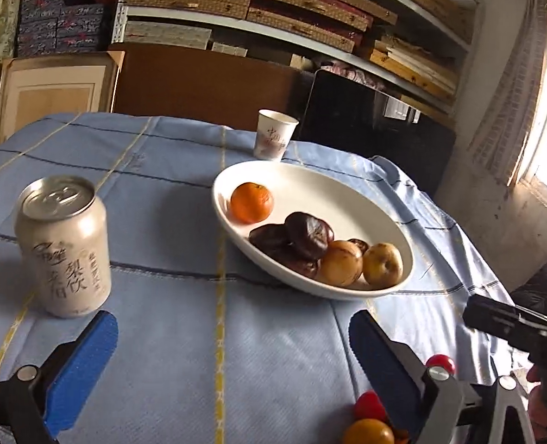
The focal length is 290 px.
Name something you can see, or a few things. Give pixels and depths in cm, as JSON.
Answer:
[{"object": "blue tablecloth", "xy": [217, 355], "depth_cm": 18.4}]

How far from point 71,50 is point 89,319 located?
1.431 meters

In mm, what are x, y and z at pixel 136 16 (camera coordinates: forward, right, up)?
(927, -568, 943)

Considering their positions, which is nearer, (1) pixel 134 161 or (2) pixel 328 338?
(2) pixel 328 338

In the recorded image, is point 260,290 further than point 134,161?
No

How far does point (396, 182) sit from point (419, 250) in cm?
26.1

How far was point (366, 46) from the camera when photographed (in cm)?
120.6

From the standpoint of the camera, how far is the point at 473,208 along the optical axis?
1.359m

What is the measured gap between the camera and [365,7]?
1.087 metres

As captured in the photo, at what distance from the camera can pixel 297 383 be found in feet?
0.601

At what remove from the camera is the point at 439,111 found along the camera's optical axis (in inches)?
56.25

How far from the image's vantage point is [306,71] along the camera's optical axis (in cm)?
129.0

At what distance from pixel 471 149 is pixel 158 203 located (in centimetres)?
173.2

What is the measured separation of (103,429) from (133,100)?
1277 mm

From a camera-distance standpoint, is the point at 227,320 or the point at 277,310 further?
the point at 277,310

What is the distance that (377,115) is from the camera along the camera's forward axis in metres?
1.283

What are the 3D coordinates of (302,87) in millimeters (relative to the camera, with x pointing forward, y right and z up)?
(1220, 149, 622)

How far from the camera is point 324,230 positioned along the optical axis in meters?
0.268
